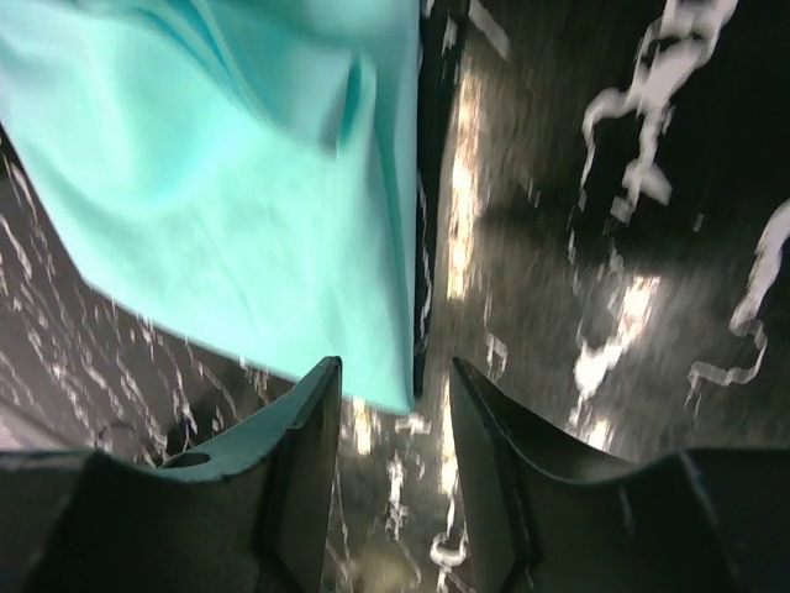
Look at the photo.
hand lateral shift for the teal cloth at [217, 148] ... Left by 6.6 cm
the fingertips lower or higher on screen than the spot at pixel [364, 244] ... Lower
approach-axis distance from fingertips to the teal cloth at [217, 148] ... 7.7 cm
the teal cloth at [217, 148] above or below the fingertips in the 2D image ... Above
